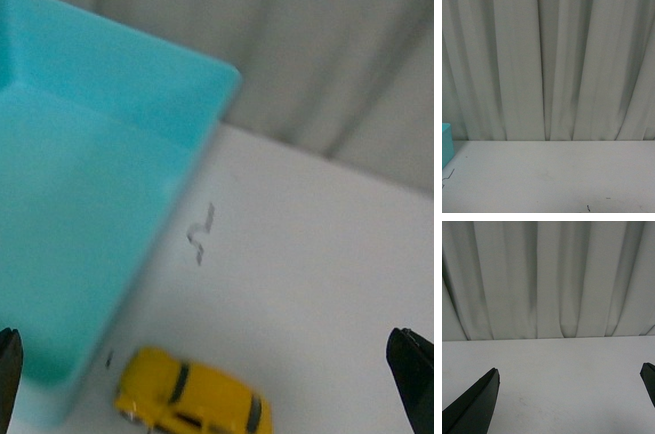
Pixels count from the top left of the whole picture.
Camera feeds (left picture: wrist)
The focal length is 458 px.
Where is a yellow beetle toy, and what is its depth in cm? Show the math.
Location: (193, 407)
Endpoints: (121, 375), (273, 433)
Size in pixels = sqrt((273 - 121)^2 + (433 - 375)^2) = 163 px
Actual size ≈ 10.2 cm
Distance from the camera = focal length * actual size / size in pixels = 458 * 10.2 / 163 = 28.7 cm
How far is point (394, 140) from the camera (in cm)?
44.4
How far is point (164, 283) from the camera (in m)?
0.388
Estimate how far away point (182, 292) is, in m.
0.386
